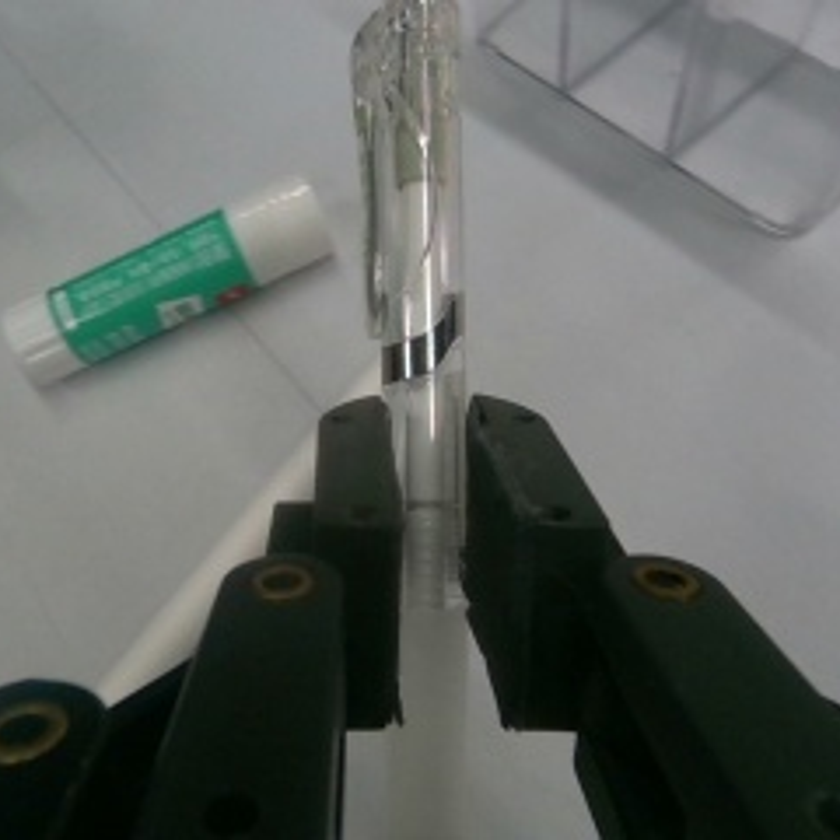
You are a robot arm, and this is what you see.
Prompt: Depth of the small bottle from the viewer? Answer in centimeters. Format: JSON
Response: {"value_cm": 21}

Prompt: Quick question, how long is the small bottle? Answer in centimeters. Format: JSON
Response: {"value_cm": 9}

Prompt: I need the width of the small bottle. Answer in centimeters. Format: JSON
Response: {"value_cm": 2}

